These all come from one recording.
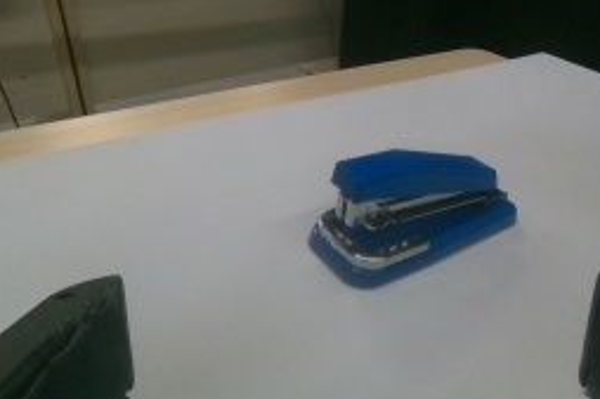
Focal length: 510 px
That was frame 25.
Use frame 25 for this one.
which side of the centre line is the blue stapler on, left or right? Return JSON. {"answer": "right"}
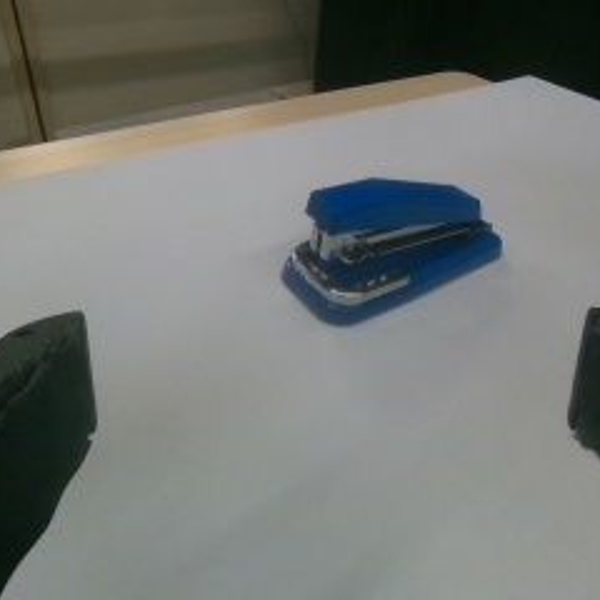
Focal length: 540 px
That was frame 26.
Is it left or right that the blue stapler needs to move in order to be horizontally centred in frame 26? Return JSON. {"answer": "left"}
